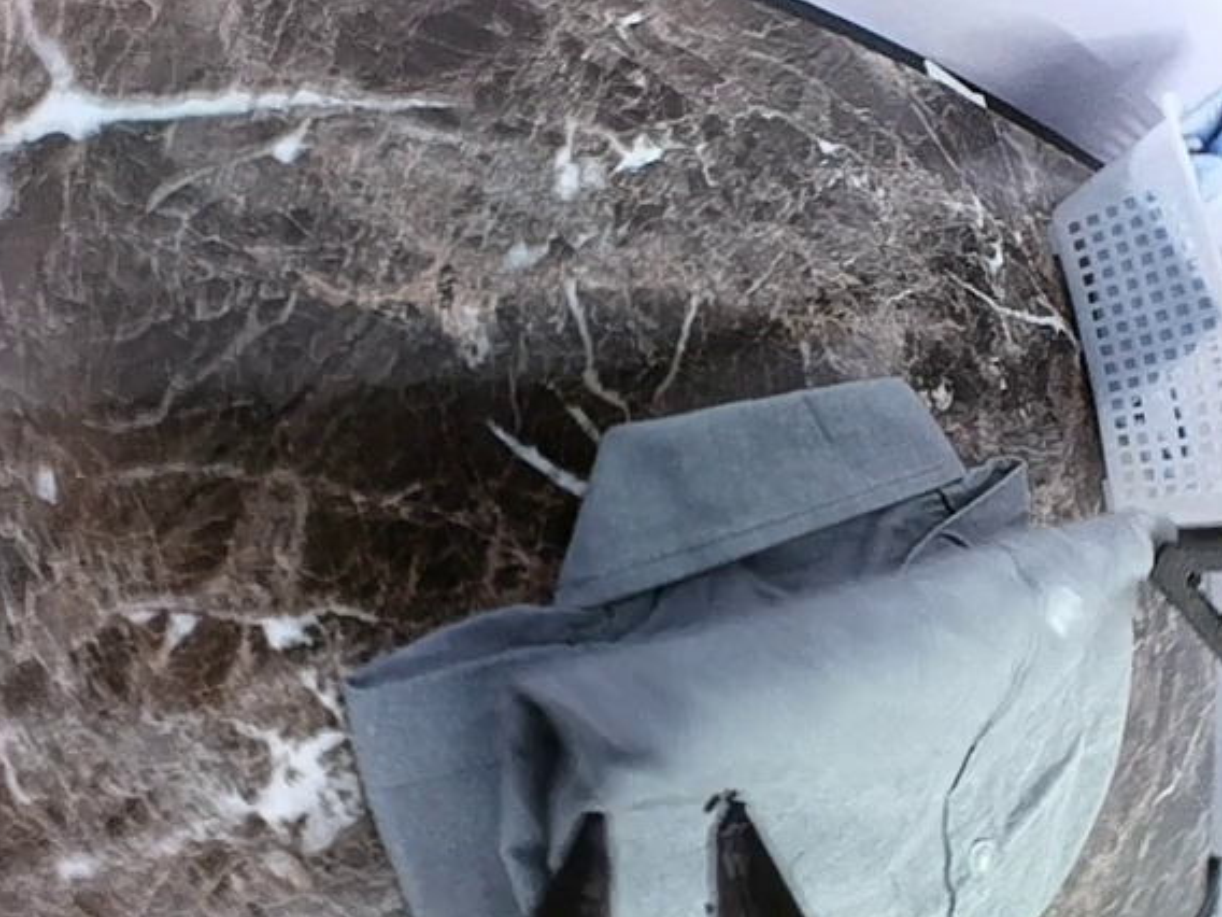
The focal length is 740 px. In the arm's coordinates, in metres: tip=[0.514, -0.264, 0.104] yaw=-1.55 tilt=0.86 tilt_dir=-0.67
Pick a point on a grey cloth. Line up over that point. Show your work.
Grey cloth: pixel (799, 513)
Going straight down, the gripper lands at: (462, 746)
Gap right in the picture ≈ 0.101 m
Gap up in the picture ≈ 0.058 m
Picture right, in the arm's axes = (cos(yaw), sin(yaw)) = (cos(-1.55), sin(-1.55)) = (0.021, -1.000)
Picture up, in the arm's axes = (-sin(yaw), cos(yaw)) = (1.000, 0.021)
Move = gap right · picture right + gap up · picture up = 0.101 · (0.021, -1.000) + 0.058 · (1.000, 0.021) = (0.060, -0.100) m
Target = tip + move = (0.514, -0.264) + (0.060, -0.100) = (0.574, -0.364) m
Length of the move = √(0.060² + (-0.100)²) = 0.117 m
Lined up before moving (within 0.02 m)? 0.117 ≥ 0.02, so no
